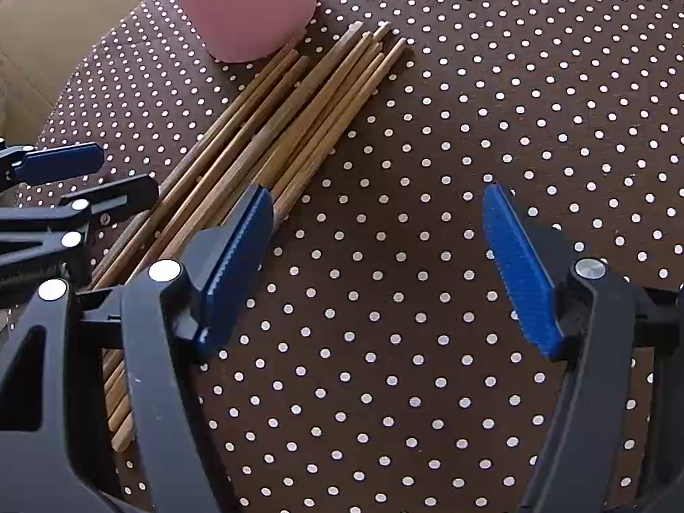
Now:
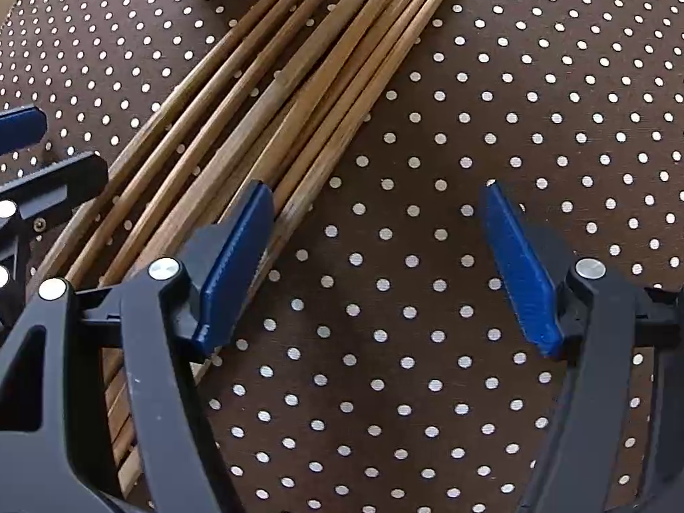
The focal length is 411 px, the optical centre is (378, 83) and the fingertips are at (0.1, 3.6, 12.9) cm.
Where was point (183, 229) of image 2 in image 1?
[188, 235]
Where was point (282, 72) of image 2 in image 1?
[271, 119]
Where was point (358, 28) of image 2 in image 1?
[331, 85]
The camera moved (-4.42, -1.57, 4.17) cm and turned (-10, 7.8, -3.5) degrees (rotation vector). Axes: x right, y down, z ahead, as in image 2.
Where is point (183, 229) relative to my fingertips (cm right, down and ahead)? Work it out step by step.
In image 1: (188, 235)
Lens distortion: large, but it mostly cancels out here
With the camera's turn undone = (188, 235) rotated by (10, -7.8, 3.5) degrees = (119, 152)
Disparity in y = 152 - 229 = -77 px
Pixels from centre = 152 - 83 = 69 px
Depth = (focal length * move down - pixels from centre * move ahead) / disparity = (411 * (-1.57) - 69 * 4.17) / (-77) = (-645.27 - 287.73) / (-77) = -933 / (-77) = 12.1 cm
Right of the camera: about -6.6 cm
Down from the camera: about 4.9 cm
Offset = (right, down, depth) - fingertips = (-6.6, 4.9, 12.1) - (0.1, 3.6, 12.9) = (-6.7, 1.3, -0.8) cm
Would the fingertips close on that exact spot? no
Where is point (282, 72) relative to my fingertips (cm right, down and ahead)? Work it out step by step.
In image 1: (271, 119)
Lens distortion: small
With the camera's turn undone = (271, 119) rotated by (10, -7.8, 3.5) degrees = (208, 38)
Disparity in x = 208 - 282 = -74 px
Pixels from centre = 208 - 378 = -170 px
Depth = (focal length * move right - pixels from centre * move ahead) / disparity = (411 * (-4.42) - (-170) * 4.17) / (-74) = (-1816.62 - (-708.9)) / (-74) = -1107.72 / (-74) = 15.0 cm
Right of the camera = (x - centre x) * depth / focal length = (282 - 378) * 15.0 / 411 = -3.5 cm
Down from the camera = (y - centre y) * depth / focal length = (72 - 83) * 15.0 / 411 = -0.4 cm
Offset = (right, down, depth) - fingertips = (-3.5, -0.4, 15.0) - (0.1, 3.6, 12.9) = (-3.6, -4.0, 2.1) cm
Would the fingertips close on that exact spot? no
